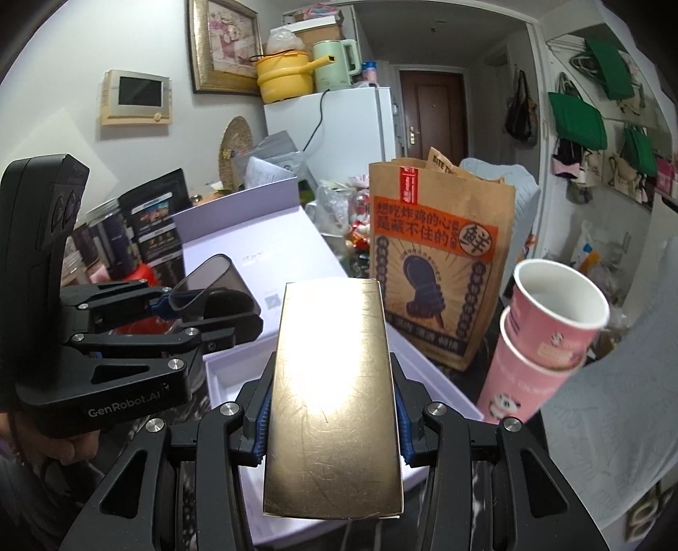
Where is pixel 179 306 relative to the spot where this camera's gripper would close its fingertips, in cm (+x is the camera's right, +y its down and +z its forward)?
(-9.6, -2.6, 1.1)

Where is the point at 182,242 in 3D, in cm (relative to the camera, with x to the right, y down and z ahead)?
(-25.8, -8.1, 38.6)

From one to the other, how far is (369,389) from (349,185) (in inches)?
33.93

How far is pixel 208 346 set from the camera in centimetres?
12.1

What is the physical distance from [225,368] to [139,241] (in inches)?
11.14

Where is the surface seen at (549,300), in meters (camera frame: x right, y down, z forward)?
(0.187, 0.010, 0.170)

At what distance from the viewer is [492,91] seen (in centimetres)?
177.6

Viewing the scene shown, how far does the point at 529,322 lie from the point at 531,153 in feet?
7.045

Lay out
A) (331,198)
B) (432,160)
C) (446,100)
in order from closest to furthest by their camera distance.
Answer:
(432,160), (331,198), (446,100)

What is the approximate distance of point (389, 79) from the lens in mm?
2660

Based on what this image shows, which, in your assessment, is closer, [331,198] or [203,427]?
[203,427]

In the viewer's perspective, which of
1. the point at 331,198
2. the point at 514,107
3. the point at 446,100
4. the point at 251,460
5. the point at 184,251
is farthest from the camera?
the point at 446,100

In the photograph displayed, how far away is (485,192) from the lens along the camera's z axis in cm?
18.8

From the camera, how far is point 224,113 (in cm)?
74.7

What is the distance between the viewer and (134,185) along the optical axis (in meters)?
0.464

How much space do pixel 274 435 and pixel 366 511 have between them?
3.9 cm

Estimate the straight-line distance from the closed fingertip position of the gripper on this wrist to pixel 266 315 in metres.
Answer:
0.215

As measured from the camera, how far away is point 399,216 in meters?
0.265

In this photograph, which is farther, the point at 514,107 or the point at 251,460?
the point at 514,107

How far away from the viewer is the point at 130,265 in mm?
303

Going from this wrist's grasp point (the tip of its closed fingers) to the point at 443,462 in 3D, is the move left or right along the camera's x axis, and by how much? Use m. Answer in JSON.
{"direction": "right", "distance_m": 0.027}

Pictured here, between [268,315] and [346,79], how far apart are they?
3.228 feet

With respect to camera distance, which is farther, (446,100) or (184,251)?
(446,100)

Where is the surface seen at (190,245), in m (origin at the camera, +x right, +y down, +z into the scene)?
(-0.242, -0.075, 0.388)

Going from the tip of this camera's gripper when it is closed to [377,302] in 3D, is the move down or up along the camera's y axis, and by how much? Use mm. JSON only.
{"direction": "up", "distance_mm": 31}

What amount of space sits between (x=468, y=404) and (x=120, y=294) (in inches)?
11.44

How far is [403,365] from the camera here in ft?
0.967
